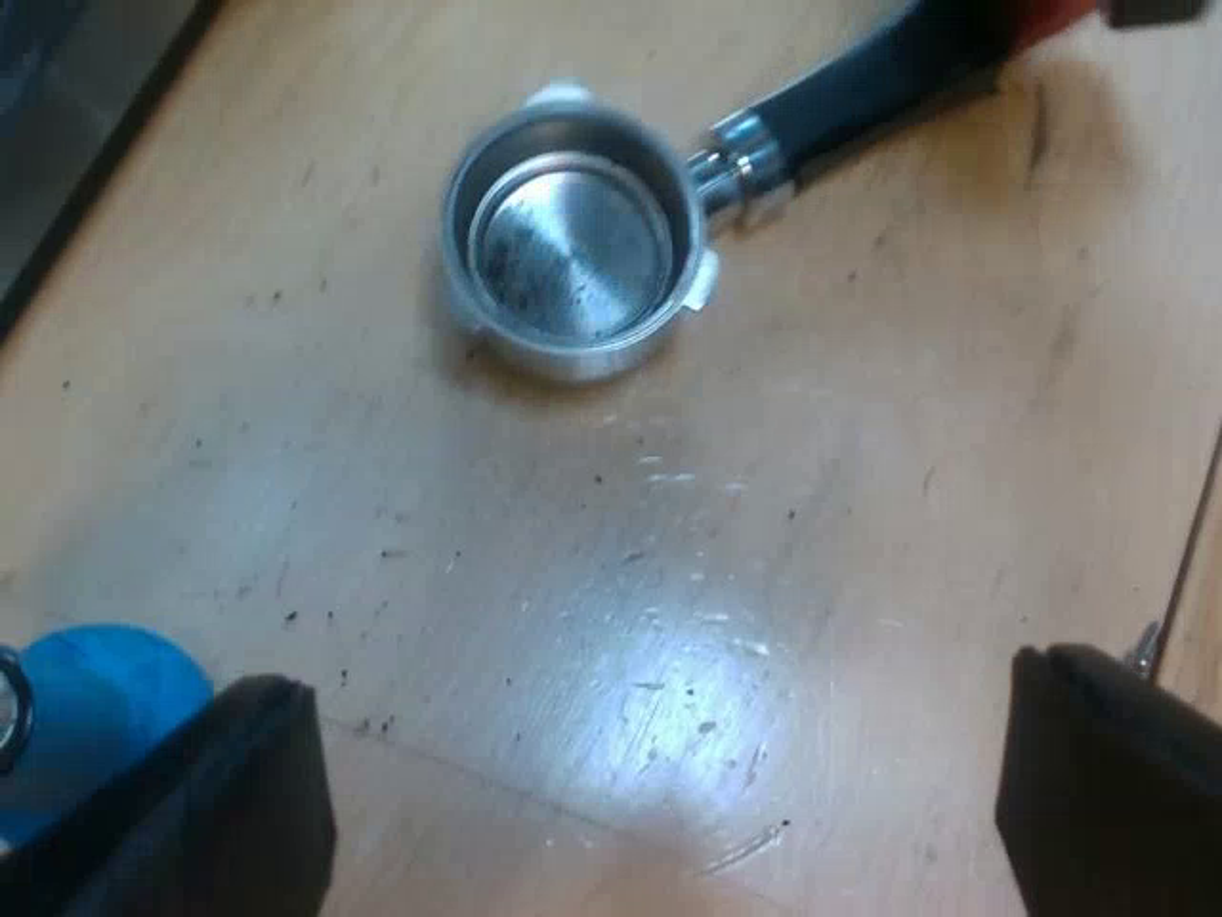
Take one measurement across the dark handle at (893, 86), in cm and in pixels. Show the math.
Physical span ≈ 2.3 cm
Opposite edges: (868, 39), (910, 119)
Span in pixels = √((910 − 868)² + (119 − 39)²) = 90 px
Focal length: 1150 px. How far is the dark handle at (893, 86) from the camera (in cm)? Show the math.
Distance from the camera = focal length × physical span ÷ span in pixels = 1150 × 2.3 ÷ 90 = 29.4 cm
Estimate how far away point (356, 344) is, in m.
0.287
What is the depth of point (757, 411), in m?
0.292
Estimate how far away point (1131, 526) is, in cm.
29.1
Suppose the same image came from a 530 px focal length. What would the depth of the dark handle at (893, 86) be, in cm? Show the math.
Distance from the camera = focal length × physical span ÷ span in pixels = 530 × 2.3 ÷ 90 = 13.5 cm
